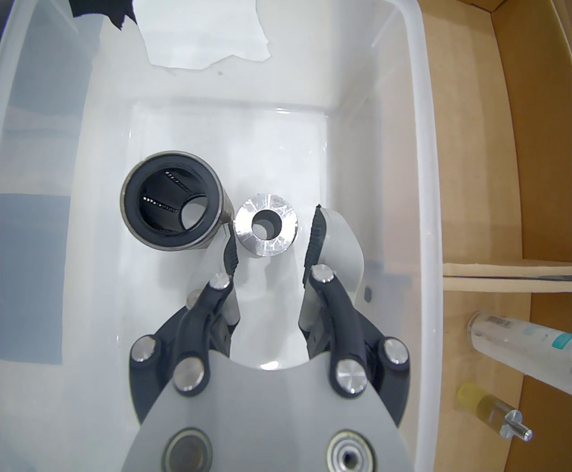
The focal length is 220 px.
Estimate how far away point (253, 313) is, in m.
0.178
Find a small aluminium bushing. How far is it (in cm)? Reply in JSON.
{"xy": [267, 230], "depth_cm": 14.0}
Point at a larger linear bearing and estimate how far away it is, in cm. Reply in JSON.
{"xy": [173, 206], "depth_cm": 14.2}
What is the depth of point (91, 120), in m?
0.169
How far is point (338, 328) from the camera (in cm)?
6.9
